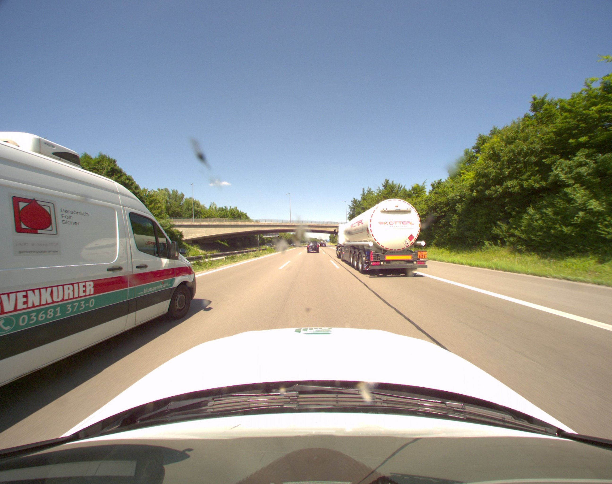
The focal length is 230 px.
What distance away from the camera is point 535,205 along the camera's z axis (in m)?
15.1

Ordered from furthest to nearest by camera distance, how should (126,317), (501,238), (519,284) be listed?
(501,238) > (519,284) > (126,317)

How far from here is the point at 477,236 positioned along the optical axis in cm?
1879

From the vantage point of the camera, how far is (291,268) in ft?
45.3

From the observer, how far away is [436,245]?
83.8 ft

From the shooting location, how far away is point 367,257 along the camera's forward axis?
31.2 feet

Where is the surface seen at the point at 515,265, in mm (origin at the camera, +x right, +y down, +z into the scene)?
(10411, 1235, 11644)

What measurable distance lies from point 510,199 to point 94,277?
21.9 m

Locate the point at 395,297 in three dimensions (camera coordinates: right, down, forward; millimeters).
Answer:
(2335, 1538, 6300)

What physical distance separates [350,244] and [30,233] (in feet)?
44.2

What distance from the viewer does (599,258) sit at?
420 inches

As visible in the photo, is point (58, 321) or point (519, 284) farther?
point (519, 284)

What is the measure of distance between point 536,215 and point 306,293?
1545 cm

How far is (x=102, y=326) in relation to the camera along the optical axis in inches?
120

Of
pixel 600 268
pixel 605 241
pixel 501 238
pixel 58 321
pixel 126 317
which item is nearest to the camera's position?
pixel 58 321

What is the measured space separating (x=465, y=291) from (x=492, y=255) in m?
12.7

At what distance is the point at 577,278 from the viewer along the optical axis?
27.9ft

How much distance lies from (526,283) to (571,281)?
205 centimetres

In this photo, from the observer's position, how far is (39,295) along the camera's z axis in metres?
2.33

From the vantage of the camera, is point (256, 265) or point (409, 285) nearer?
point (409, 285)

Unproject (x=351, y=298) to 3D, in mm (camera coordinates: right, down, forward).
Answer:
(1112, 1540, 6190)

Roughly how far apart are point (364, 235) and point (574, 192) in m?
11.0

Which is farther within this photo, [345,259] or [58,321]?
[345,259]
